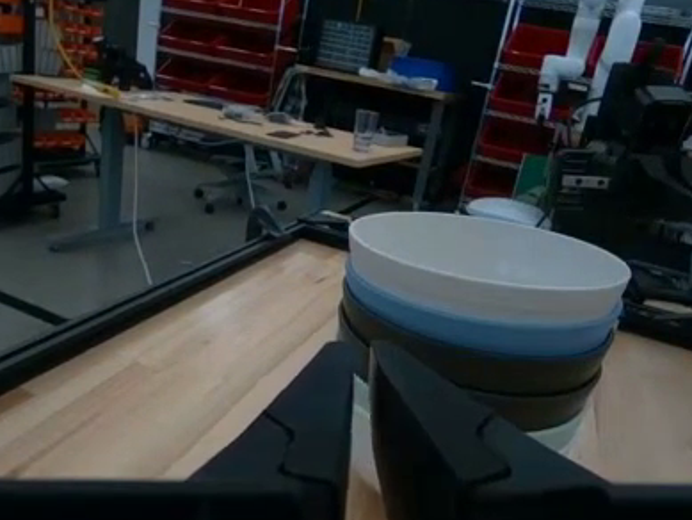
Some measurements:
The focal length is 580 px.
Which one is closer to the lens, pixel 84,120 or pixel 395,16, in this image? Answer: Pixel 84,120.
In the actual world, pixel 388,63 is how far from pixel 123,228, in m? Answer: 2.69 metres.
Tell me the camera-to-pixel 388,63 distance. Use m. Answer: 4.89 metres.
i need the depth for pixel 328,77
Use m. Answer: 4.66 metres.
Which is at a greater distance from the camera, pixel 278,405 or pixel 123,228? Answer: Pixel 123,228.
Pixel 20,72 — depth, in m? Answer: 3.09 metres.
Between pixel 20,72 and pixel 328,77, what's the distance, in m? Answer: 2.31 metres.
